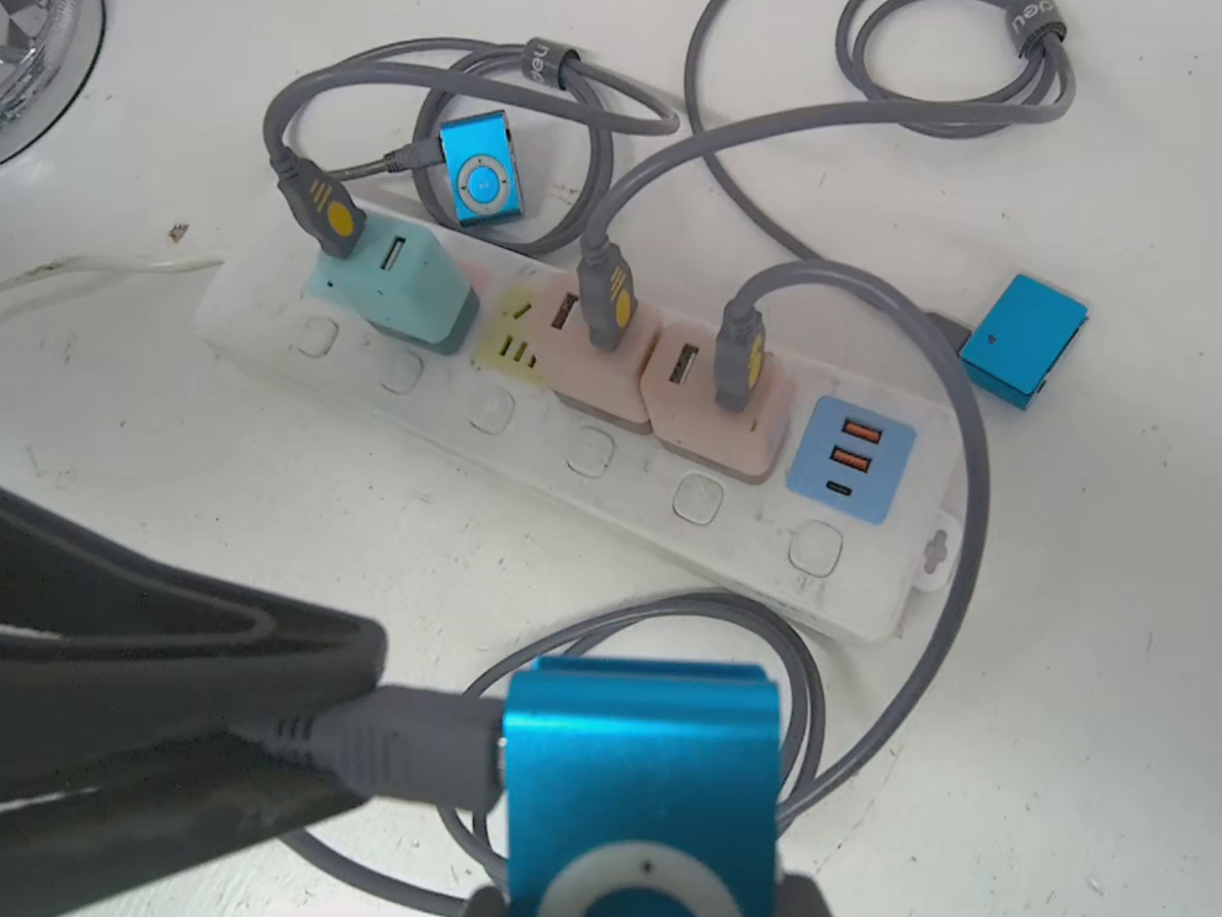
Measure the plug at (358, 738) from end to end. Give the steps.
Actual span ≈ 3.2 cm
Opposite edges: (237, 725), (501, 755)
Span in pixels = √((501 - 237)² + (755 - 725)²) = 266 px
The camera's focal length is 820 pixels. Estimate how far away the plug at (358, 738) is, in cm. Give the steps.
Depth = focal length · actual span / span in pixels = 820 · 3.2 / 266 = 9.9 cm
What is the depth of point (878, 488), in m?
0.271
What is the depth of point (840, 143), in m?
0.356
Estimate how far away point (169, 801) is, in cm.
9.2
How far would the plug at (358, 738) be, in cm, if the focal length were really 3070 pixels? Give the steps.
Depth = focal length · actual span / span in pixels = 3070 · 3.2 / 266 = 36.9 cm
